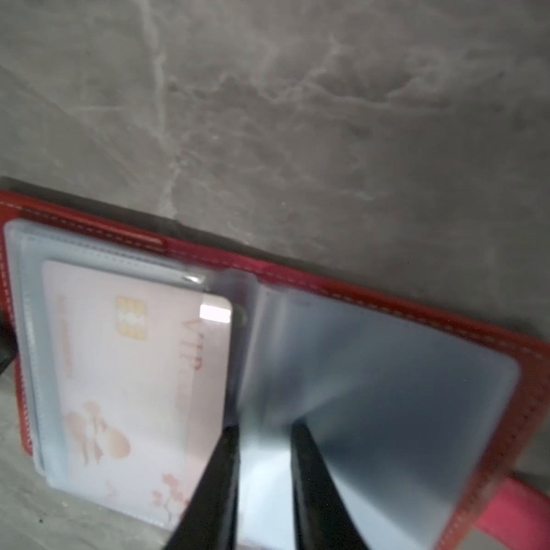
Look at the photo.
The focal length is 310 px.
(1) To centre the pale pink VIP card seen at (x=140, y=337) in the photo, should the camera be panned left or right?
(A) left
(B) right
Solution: A
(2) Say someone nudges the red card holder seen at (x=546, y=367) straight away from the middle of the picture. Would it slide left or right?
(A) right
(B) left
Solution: A
